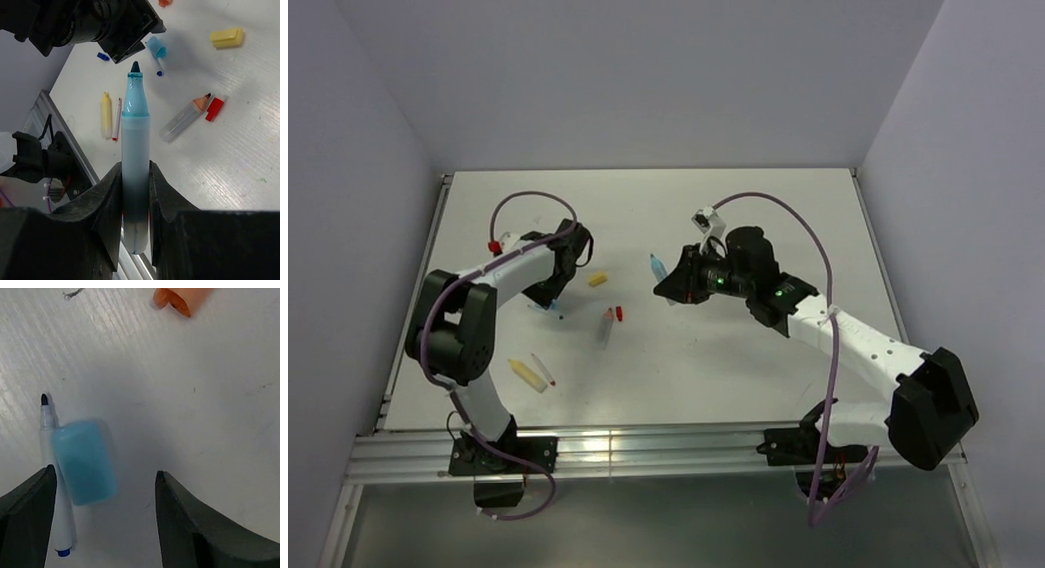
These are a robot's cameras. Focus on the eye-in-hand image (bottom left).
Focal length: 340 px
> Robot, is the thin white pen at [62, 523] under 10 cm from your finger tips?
Yes.
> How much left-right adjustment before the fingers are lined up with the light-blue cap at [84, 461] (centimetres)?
1 left
